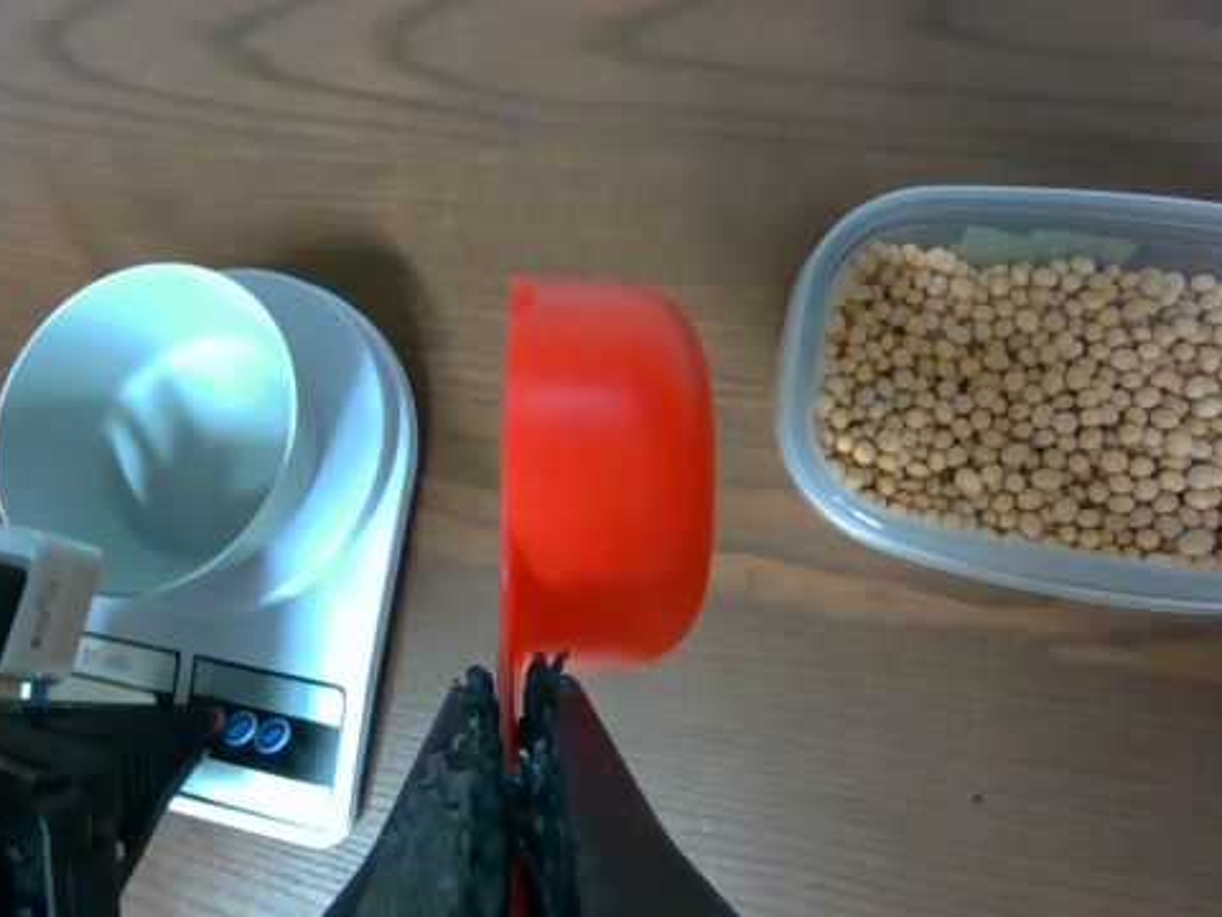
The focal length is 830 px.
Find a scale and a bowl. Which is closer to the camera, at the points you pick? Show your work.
Scale: pixel (258, 640), depth ≈ 32.5 cm
Bowl: pixel (999, 225), depth ≈ 25.8 cm
Compare the depths: 25.8 < 32.5
Closer: bowl
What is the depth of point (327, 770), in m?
0.31
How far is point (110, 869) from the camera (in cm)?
25.7
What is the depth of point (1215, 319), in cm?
25.1
